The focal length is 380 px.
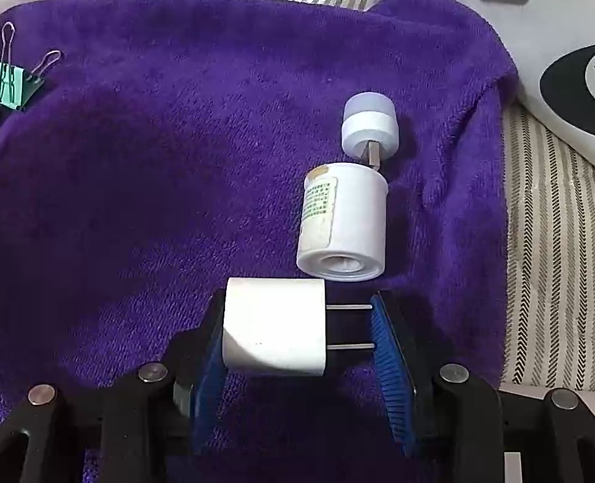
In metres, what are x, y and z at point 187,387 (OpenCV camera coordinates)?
(-0.023, 0.031, 0.074)

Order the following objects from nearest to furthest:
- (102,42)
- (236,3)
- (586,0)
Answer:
(586,0) → (236,3) → (102,42)

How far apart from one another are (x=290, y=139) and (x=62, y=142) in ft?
0.389

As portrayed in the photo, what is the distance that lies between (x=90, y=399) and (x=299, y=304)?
6.1 centimetres

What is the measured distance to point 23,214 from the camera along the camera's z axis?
0.147m

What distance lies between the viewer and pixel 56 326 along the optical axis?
0.413 ft

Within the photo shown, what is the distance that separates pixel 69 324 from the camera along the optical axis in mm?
126

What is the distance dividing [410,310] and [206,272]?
0.073m

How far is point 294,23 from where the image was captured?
0.163m

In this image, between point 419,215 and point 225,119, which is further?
point 225,119

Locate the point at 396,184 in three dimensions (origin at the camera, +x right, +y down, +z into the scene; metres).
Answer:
(0.040, -0.022, 0.149)

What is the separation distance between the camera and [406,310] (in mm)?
127

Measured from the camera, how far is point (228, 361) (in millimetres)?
102

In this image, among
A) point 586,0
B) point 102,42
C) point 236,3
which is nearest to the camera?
point 586,0

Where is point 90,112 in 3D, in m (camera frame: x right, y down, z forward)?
(-0.111, -0.066, 0.173)

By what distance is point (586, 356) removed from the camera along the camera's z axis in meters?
0.120

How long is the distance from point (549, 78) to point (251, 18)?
150 millimetres

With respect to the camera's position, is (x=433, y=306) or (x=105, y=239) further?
(x=105, y=239)

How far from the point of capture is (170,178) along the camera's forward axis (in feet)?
0.504

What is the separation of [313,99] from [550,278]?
13.6 cm

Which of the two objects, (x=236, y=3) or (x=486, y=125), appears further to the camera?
(x=236, y=3)

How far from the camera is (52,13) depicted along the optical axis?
0.185 meters

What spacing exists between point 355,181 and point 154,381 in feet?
0.270
